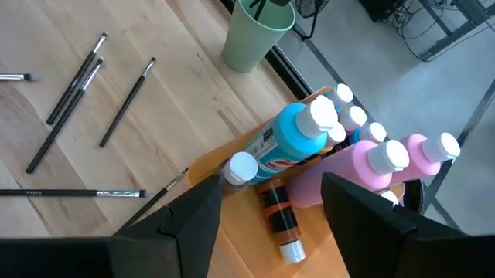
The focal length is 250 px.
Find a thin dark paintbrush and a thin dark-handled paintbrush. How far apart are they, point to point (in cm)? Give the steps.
Thin dark paintbrush: pixel (141, 78), depth ≈ 32.3 cm
Thin dark-handled paintbrush: pixel (91, 74), depth ≈ 30.0 cm
Gap across the image ≈ 5.1 cm
Depth gap = 32.3 − 30.0 = 2.3 cm
Distance = √(gap across the image² + depth gap²) = √(5.1² + 2.3²) = 5.6 cm
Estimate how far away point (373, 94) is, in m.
1.930
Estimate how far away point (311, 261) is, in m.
0.323
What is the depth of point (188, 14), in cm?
40.0
